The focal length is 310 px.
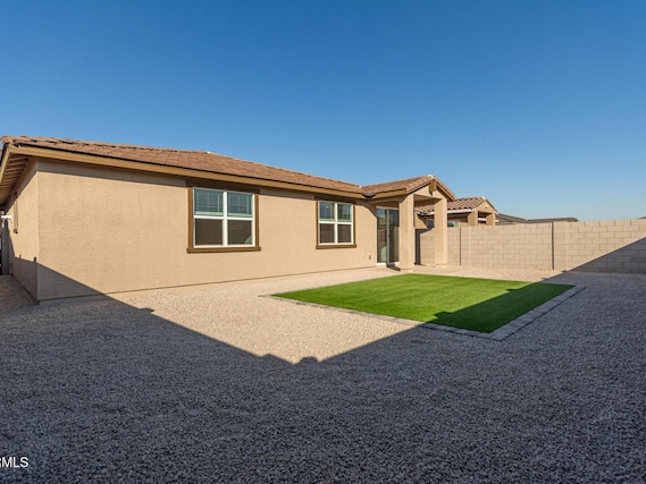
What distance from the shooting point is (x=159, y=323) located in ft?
17.0

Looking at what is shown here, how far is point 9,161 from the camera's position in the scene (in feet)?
22.0

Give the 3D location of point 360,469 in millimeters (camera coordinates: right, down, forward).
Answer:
(213, 1312, 1785)

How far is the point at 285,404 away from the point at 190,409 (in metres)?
0.77

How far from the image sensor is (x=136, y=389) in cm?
282

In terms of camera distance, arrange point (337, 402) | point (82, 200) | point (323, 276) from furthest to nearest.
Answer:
point (323, 276) > point (82, 200) > point (337, 402)

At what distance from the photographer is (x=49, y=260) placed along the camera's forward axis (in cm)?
625

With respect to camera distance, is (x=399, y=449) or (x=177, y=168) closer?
(x=399, y=449)

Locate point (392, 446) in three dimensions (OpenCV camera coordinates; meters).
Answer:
(0.44, 1.32, 2.01)

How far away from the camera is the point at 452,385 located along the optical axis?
9.56 feet

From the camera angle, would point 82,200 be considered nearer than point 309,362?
No

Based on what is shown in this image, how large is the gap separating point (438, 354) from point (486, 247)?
12524mm

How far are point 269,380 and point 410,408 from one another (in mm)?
1333

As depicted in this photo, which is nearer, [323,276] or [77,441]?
[77,441]

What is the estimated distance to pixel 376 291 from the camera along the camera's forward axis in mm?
8265

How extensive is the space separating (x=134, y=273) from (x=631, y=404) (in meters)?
8.57

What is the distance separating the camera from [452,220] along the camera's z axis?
24.3m

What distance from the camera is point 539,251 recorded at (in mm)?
13265

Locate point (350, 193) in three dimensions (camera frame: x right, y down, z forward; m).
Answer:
(1.09, -1.97, 12.54)

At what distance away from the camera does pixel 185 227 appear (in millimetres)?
8204

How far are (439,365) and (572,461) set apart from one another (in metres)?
1.54

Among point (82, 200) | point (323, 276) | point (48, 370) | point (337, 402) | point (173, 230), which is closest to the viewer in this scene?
point (337, 402)

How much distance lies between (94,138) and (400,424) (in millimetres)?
9954
